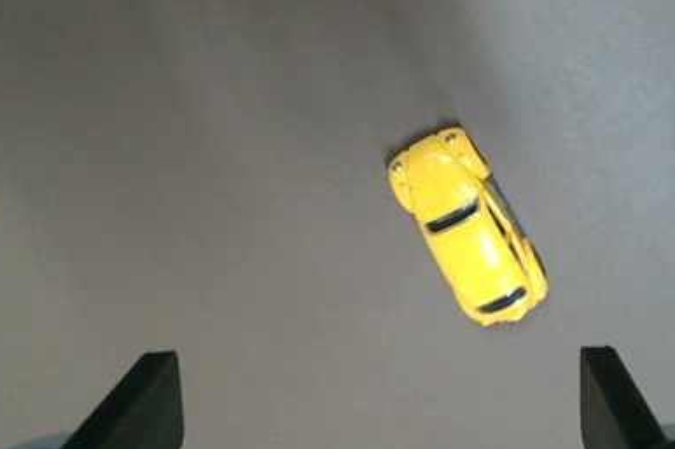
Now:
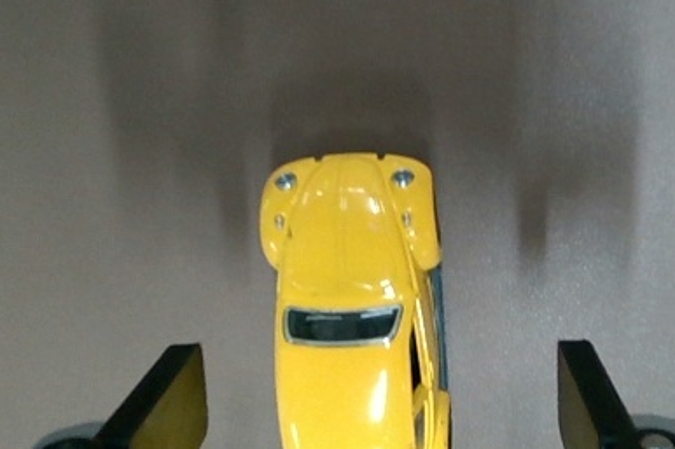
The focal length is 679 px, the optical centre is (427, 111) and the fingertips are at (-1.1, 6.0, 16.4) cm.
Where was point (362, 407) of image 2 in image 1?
[480, 250]
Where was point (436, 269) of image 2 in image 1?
[490, 177]
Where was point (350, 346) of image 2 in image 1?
[461, 223]
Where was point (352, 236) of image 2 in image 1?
[440, 176]
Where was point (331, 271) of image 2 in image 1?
[437, 196]
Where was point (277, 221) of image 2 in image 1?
[401, 185]
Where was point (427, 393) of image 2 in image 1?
[511, 235]
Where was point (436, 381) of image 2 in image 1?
[514, 229]
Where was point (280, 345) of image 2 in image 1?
[429, 239]
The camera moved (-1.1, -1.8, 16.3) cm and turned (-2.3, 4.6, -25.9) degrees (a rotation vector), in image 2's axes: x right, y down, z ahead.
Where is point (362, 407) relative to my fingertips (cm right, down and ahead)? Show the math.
Same point in image 1: (480, 250)
Lens distortion: small
Without the rotation = (480, 250) rotated by (2.3, -4.6, 25.9) degrees = (368, 220)
Disparity in y = 220 - 407 = -187 px
Pixels from centre = 220 - 111 = 109 px
Depth = (focal length * move down - pixels from centre * move ahead) / disparity = (679 * (-1.8) - 109 * 16.3) / (-187) = (-1222.2 - 1776.7) / (-187) = -2998.9 / (-187) = 16.0 cm
Right of the camera = (x - centre x) * depth / focal length = (362 - 427) * 16.0 / 679 = -1.5 cm
Down from the camera = (y - centre y) * depth / focal length = (407 - 111) * 16.0 / 679 = 7.0 cm
Offset = (right, down, depth) - fingertips = (-1.5, 7.0, 16.0) - (-1.1, 6.0, 16.4) = (-0.4, 1.0, -0.4) cm
Would closing now pinch that exact spot? maybe
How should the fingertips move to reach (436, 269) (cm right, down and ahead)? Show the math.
Same point in image 1: (490, 177)
Lens distortion: small
Without the rotation = (490, 177) rotated by (2.3, -4.6, 25.9) degrees = (408, 159)
Disparity in y = 159 - 269 = -110 px
Pixels from centre = 159 - 111 = 48 px
Depth = (focal length * move down - pixels from centre * move ahead) / disparity = (679 * (-1.8) - 48 * 16.3) / (-110) = (-1222.2 - 782.4) / (-110) = -2004.6 / (-110) = 18.2 cm
Right of the camera = (x - centre x) * depth / focal length = (436 - 427) * 18.2 / 679 = 0.2 cm
Down from the camera = (y - centre y) * depth / focal length = (269 - 111) * 18.2 / 679 = 4.2 cm
Offset = (right, down, depth) - fingertips = (0.2, 4.2, 18.2) - (-1.1, 6.0, 16.4) = (1.3, -1.8, 1.8) cm
Would closing now pinch that exact spot? no
